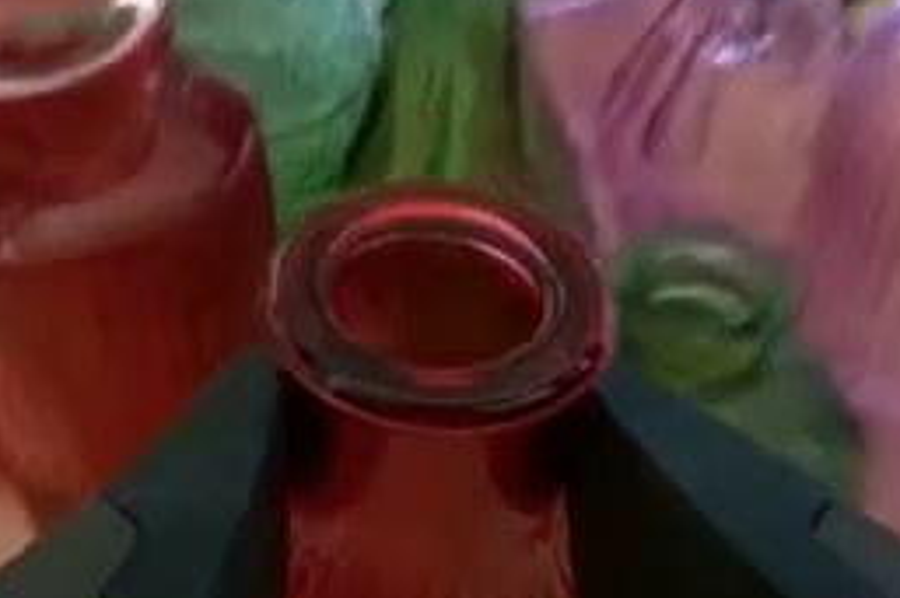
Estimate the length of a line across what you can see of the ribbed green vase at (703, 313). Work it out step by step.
Actual size ≈ 4.1 cm
Opposite edges: (622, 264), (837, 395)
Size in the image = √((837 - 622)² + (395 - 264)²) = 252 px
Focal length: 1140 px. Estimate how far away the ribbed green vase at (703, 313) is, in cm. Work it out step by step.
Depth = focal length × actual size / size in the image = 1140 × 4.1 / 252 = 18.5 cm
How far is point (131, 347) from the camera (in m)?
0.17
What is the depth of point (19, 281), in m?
0.16
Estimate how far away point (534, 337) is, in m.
0.10
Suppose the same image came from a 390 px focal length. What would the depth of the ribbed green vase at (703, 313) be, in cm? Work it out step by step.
Depth = focal length × actual size / size in the image = 390 × 4.1 / 252 = 6.3 cm
